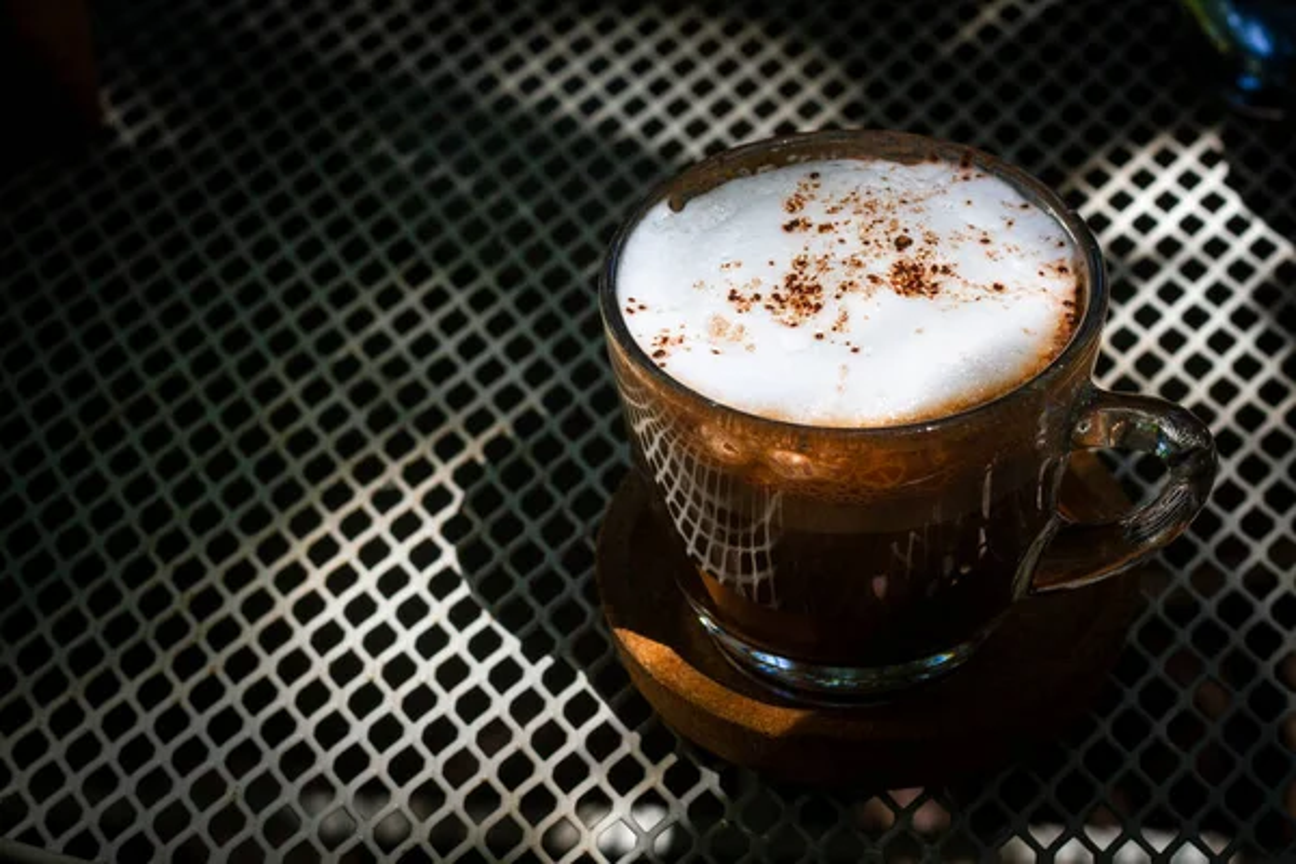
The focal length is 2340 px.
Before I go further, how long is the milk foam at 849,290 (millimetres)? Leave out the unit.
78

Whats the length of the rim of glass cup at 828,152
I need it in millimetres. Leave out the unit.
90

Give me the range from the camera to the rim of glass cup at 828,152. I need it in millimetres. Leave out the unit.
431

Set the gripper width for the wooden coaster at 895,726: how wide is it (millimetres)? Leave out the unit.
87

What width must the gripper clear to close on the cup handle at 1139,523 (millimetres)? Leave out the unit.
24

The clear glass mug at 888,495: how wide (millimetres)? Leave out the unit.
98

